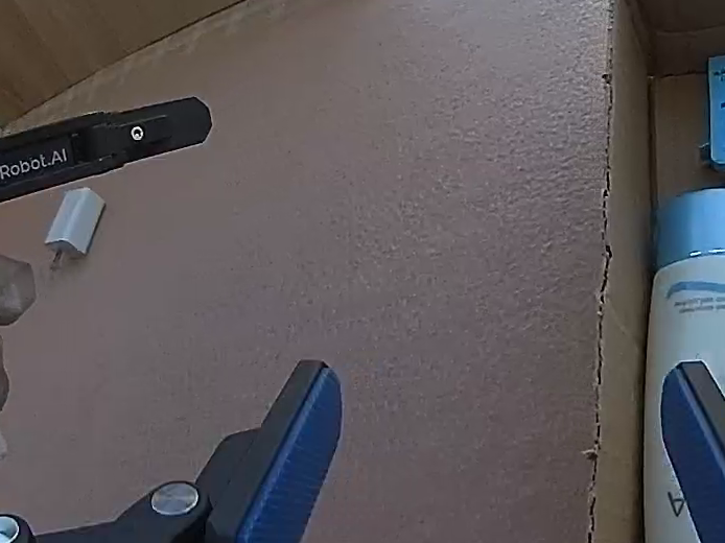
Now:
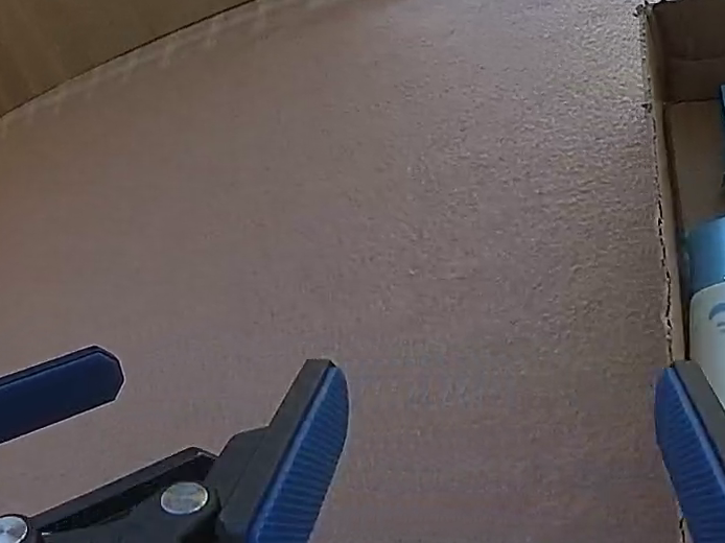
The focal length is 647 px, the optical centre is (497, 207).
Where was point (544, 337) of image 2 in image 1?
[512, 314]
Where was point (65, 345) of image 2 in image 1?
[83, 317]
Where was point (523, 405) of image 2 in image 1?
[486, 381]
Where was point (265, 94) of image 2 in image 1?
[277, 77]
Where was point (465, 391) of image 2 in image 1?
[432, 365]
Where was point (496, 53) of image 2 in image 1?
[493, 32]
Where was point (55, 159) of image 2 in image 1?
hidden
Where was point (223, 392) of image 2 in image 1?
[215, 361]
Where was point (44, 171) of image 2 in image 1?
hidden
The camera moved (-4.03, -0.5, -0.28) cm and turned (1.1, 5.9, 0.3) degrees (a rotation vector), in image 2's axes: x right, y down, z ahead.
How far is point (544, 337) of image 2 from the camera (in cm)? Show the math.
Match in image 1: (512, 314)
Lens distortion: small
With the camera's turn undone = (512, 314) rotated by (-1.1, -5.9, -0.3) degrees = (446, 327)
Shift in x = 446 - 544 = -98 px
Pixels from centre = 446 - 497 = -51 px
Depth = (focal length · move right - pixels from centre · move ahead) / shift = (647 · (-4.03) - (-51) · (-0.28)) / (-98) = (-2607.41 - 14.28) / (-98) = -2621.69 / (-98) = 26.8 cm
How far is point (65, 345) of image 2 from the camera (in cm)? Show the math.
Match in image 1: (83, 317)
Lens distortion: too large to triangulate
Depth ≈ 33.5 cm
